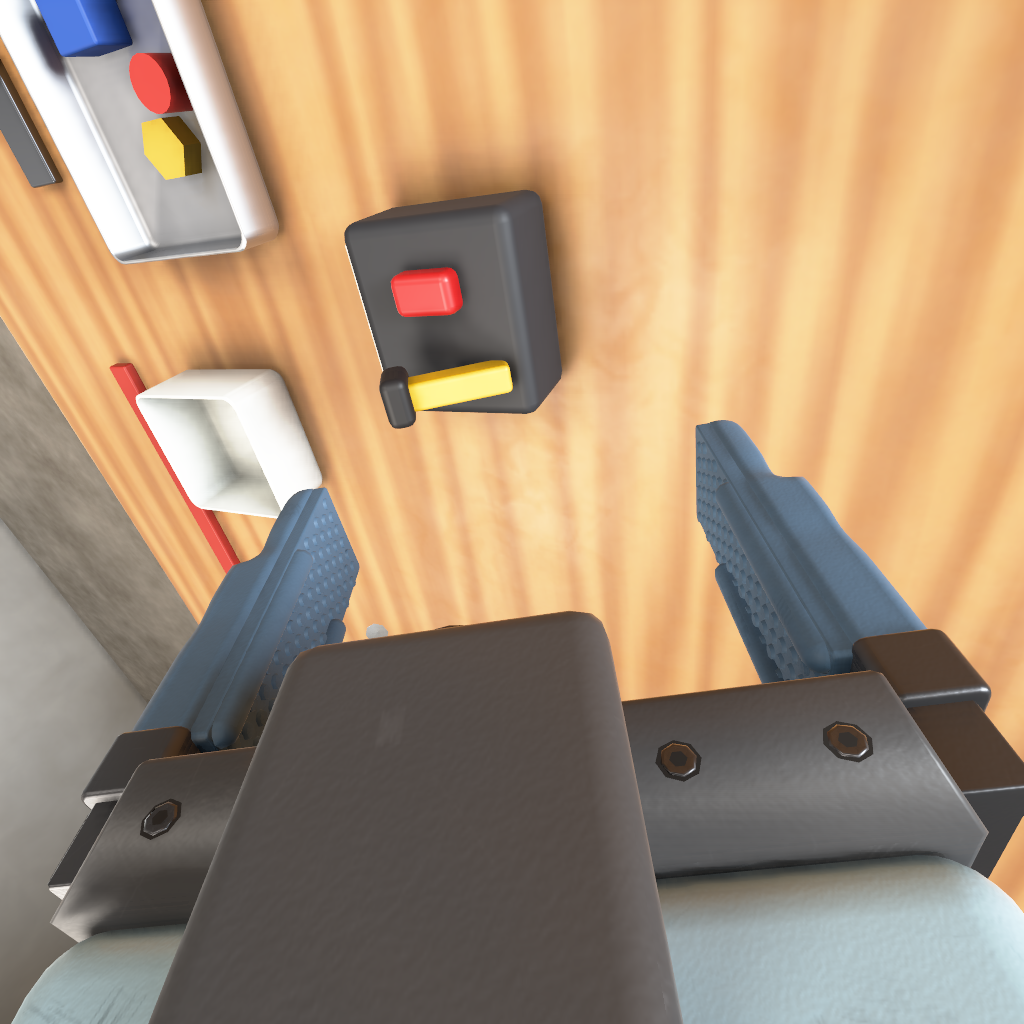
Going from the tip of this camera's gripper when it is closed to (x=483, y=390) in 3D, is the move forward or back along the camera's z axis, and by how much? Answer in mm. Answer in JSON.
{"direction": "forward", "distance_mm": 162}

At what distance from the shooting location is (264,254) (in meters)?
0.409

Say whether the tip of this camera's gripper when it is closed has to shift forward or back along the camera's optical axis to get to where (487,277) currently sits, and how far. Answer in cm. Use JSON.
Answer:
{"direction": "forward", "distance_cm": 14.0}

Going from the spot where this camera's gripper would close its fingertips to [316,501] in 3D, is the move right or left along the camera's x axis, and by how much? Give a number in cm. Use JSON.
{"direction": "left", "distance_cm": 5.0}

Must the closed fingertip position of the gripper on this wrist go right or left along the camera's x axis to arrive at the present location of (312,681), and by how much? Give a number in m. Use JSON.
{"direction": "left", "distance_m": 0.019}

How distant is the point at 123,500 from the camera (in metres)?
0.682

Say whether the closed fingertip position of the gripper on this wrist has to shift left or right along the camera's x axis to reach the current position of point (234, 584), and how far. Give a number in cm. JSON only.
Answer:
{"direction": "left", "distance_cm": 5.9}

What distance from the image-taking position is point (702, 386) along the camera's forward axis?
0.345 meters

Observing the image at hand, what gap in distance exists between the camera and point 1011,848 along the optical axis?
464 mm

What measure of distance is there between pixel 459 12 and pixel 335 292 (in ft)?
0.584

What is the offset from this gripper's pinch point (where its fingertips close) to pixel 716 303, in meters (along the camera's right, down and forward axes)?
(0.108, -0.108, 0.158)

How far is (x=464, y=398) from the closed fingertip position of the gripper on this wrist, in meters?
0.175

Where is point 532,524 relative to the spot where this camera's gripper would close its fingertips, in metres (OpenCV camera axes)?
(0.015, 0.013, 0.301)

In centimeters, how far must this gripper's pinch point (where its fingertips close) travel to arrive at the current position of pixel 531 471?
27.3

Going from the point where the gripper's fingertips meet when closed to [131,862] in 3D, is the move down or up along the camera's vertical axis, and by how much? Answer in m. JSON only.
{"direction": "down", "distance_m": 0.042}

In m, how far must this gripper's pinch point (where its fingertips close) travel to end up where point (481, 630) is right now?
0.103

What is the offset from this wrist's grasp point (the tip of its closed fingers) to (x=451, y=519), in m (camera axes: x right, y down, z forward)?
(-0.051, 0.009, 0.333)

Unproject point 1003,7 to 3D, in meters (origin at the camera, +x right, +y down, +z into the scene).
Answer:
(0.182, -0.187, 0.219)

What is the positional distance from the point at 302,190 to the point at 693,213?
0.786ft

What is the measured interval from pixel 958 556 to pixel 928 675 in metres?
0.339
